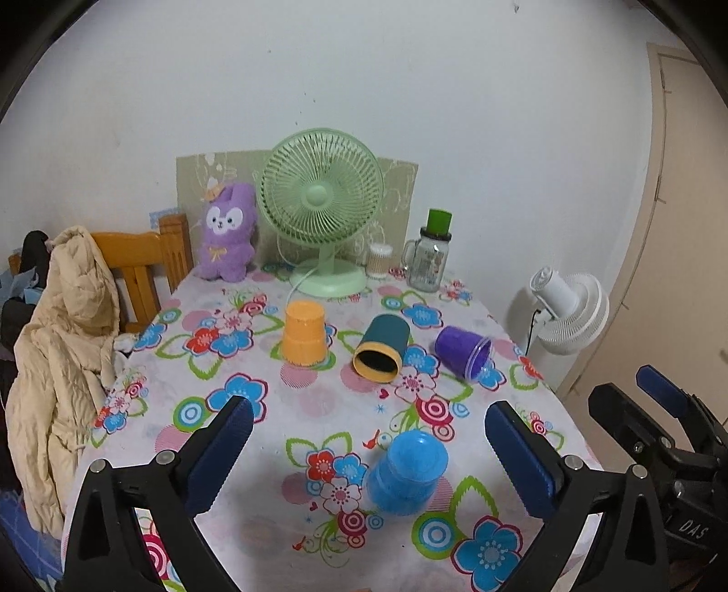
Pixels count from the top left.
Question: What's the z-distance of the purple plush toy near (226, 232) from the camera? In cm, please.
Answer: 53.2

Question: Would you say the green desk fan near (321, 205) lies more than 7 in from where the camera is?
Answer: Yes.

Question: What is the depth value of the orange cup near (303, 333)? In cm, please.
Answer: 36.7

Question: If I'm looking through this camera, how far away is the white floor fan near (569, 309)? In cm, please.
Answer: 69.0

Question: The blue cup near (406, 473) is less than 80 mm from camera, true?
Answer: No.

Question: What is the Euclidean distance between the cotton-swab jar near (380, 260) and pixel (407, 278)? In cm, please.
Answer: 9.3

